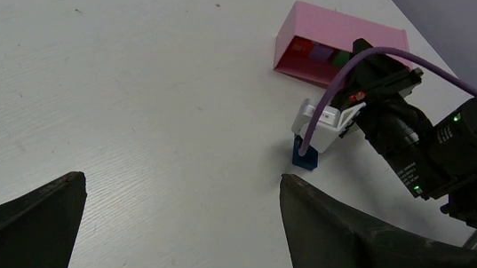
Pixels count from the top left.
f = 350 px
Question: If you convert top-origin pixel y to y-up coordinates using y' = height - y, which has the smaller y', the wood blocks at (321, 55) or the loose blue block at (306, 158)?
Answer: the loose blue block

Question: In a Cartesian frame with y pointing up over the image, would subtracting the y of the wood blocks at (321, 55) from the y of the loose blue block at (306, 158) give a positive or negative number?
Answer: negative

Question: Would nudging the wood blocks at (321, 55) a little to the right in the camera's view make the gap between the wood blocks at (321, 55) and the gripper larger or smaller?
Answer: larger

